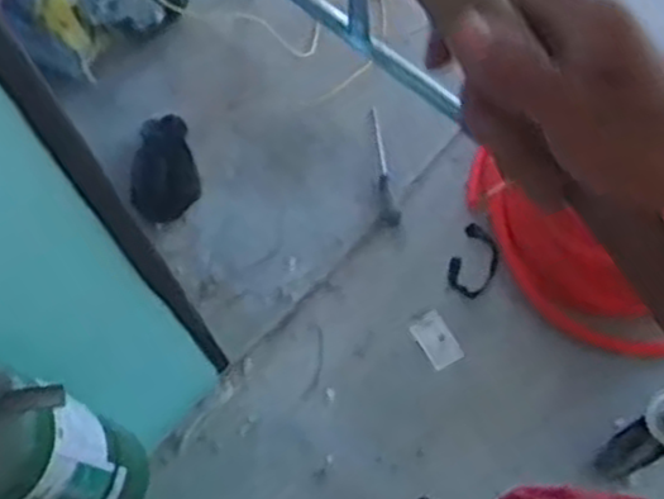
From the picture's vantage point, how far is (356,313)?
1.545 m

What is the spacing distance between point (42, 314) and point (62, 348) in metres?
0.067

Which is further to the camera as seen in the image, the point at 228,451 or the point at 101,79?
the point at 101,79

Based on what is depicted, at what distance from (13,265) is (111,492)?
0.407m

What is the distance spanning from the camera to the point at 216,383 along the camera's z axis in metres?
1.482

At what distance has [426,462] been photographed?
142.5 centimetres

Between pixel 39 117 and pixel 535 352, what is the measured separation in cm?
103.2

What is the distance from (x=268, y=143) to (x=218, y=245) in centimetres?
20.8

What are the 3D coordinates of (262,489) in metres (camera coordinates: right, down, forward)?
(-0.109, 0.378, 1.459)

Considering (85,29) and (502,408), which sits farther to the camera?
(85,29)

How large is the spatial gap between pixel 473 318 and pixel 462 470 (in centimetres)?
26.1

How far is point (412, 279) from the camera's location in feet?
5.139

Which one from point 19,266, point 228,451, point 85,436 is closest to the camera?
point 85,436

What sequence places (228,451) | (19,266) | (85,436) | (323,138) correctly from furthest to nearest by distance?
(323,138), (228,451), (19,266), (85,436)

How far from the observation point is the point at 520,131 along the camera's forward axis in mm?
364

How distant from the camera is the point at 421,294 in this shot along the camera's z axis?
5.113 ft

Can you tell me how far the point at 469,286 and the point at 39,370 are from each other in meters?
0.699

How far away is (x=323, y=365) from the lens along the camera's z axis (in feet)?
4.956

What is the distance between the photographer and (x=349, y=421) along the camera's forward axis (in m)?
1.461

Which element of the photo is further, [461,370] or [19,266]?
[461,370]

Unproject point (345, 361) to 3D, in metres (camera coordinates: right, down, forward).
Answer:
(0.023, 0.184, 1.515)

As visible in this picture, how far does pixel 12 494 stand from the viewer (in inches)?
31.49

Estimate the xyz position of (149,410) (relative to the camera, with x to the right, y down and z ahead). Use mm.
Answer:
(-283, 251, 1442)
